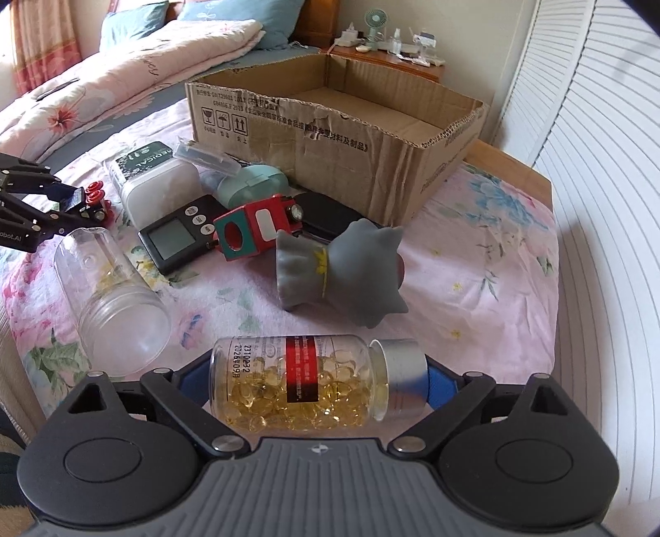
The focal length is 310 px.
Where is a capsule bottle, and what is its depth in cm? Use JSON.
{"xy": [314, 384], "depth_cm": 10.7}
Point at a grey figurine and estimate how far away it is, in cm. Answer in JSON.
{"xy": [342, 277], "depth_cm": 15.7}
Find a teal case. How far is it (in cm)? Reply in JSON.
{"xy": [252, 184], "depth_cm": 22.4}
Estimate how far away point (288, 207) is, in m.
0.180
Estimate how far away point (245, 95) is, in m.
0.214
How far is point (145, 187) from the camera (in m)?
0.190
